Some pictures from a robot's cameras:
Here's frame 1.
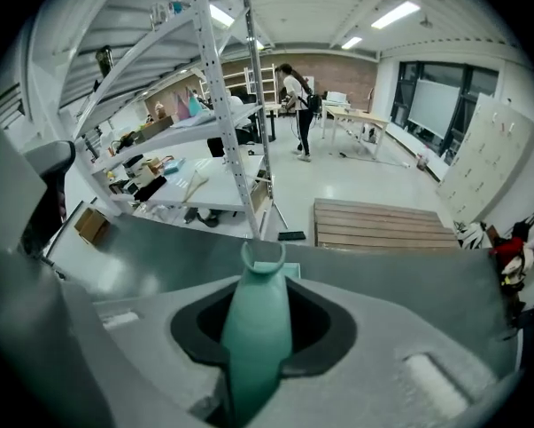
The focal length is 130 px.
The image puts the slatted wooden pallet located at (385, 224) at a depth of one hundred one centimetres.
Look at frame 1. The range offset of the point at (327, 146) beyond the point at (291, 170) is forty-eight centimetres.
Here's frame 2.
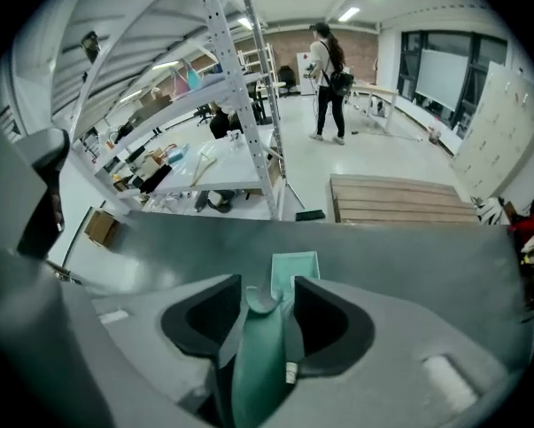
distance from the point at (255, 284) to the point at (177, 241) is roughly sixty-eight centimetres
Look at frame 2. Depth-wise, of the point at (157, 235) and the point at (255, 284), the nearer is the point at (255, 284).
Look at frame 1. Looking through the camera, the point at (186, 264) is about eighty-two centimetres away.
